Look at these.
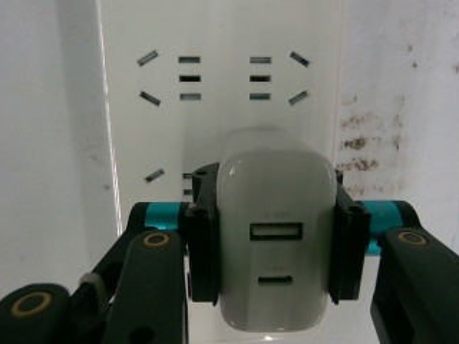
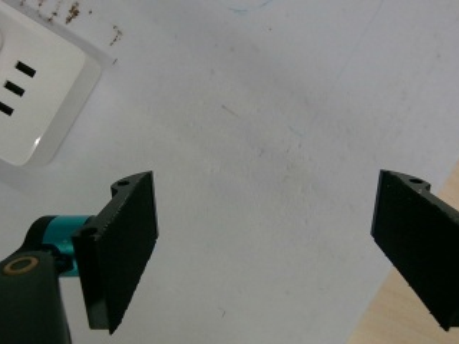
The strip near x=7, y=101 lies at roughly 7.6 inches from the camera.
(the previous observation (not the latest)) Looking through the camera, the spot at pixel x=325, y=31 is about 4.3 inches away.
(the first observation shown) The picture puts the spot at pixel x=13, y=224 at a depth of 5.8 inches.
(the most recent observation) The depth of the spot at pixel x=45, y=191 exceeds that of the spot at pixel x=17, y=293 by 6.8 inches.
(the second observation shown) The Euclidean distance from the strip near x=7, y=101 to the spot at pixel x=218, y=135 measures 5.4 inches.
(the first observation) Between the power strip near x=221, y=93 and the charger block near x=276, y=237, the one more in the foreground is the charger block.
